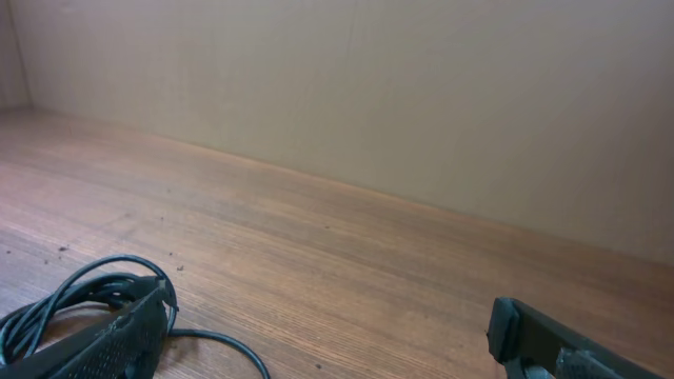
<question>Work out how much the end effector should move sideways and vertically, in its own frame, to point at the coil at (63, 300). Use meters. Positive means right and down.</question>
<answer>-0.233, 0.137</answer>
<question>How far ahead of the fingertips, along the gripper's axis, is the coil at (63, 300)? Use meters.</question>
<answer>0.151</answer>
